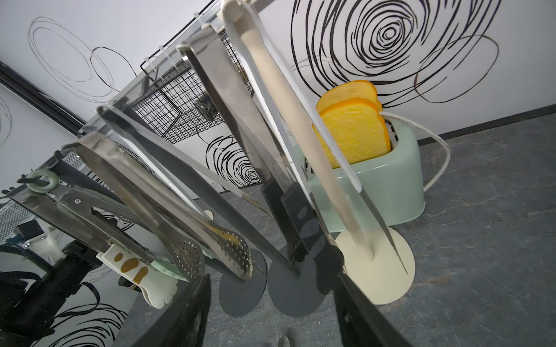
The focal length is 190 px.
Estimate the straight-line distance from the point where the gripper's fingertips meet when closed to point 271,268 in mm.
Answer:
390

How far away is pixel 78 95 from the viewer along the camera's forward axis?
1.917ft

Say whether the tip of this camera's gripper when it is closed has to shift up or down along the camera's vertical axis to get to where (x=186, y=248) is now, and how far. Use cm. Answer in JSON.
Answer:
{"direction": "down", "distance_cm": 2.7}

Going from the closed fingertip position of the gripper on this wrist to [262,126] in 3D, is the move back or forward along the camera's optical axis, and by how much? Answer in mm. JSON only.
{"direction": "forward", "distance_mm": 41}

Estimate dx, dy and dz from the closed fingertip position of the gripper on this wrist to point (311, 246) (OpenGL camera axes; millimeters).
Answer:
(34, -10, -76)

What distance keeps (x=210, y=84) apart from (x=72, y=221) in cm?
25.8

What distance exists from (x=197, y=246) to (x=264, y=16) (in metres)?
0.392

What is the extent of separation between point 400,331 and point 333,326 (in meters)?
0.099

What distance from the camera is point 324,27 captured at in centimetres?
36.5

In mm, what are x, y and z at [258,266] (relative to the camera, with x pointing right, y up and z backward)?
(-33, -213, -474)

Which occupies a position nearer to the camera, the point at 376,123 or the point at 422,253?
the point at 376,123

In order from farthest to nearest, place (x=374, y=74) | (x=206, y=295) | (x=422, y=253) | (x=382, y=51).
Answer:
(x=374, y=74)
(x=382, y=51)
(x=422, y=253)
(x=206, y=295)

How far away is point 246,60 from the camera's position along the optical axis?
0.108 meters

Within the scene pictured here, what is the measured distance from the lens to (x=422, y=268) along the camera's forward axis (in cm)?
31.6

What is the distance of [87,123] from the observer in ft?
1.994

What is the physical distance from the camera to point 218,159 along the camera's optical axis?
2.252ft

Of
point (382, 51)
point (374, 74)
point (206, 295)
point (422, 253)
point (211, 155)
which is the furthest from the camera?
point (211, 155)

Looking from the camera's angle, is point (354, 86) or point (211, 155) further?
point (211, 155)

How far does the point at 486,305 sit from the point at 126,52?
2.609ft

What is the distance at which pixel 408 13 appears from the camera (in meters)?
0.329

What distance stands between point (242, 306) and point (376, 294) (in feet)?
0.915

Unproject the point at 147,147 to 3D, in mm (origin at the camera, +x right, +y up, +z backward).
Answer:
(-96, 18, -150)

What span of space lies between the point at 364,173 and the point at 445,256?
0.186 m

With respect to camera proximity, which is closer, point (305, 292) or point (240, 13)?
point (240, 13)

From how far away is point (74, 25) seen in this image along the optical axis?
439mm

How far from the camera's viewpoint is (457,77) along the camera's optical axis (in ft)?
1.243

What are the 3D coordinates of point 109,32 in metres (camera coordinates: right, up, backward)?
(-0.367, 0.295, -0.436)
